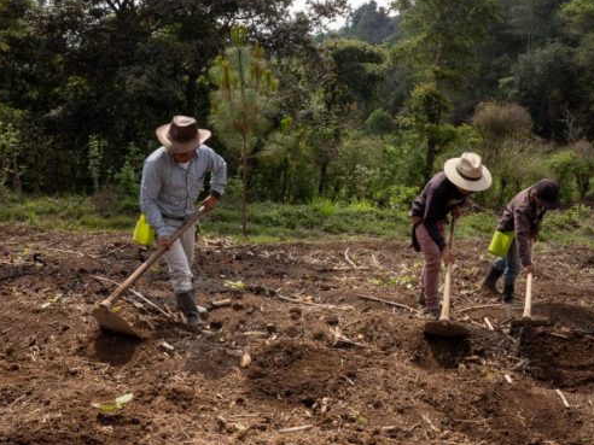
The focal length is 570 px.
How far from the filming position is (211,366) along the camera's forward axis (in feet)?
14.4

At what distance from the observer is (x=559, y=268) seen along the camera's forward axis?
8749 millimetres

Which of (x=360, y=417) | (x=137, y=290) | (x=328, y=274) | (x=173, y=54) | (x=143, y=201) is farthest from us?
(x=173, y=54)

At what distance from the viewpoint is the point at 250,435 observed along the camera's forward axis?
355 centimetres

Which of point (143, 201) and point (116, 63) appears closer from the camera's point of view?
point (143, 201)

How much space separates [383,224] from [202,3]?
6479mm

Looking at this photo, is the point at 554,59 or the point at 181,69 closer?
the point at 181,69

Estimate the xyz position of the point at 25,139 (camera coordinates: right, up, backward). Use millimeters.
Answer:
(-6497, 2002, -13867)

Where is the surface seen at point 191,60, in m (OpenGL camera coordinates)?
(-2.43, 3.73, -13.18)

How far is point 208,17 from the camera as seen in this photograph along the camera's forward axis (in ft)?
43.9

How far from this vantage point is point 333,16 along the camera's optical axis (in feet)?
47.4

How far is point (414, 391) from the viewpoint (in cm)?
416

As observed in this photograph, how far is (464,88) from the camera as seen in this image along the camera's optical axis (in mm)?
18867

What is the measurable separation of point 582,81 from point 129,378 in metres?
32.7

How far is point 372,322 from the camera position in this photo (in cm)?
525

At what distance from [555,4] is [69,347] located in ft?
136

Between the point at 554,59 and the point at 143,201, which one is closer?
the point at 143,201

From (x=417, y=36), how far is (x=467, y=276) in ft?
42.9

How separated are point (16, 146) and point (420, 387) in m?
11.0

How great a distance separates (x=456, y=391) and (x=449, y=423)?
41cm

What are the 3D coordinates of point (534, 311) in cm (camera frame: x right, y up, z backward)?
(246, -93, -586)

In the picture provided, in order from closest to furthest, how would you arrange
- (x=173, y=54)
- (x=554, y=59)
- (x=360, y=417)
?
(x=360, y=417), (x=173, y=54), (x=554, y=59)

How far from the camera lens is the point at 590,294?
21.9ft
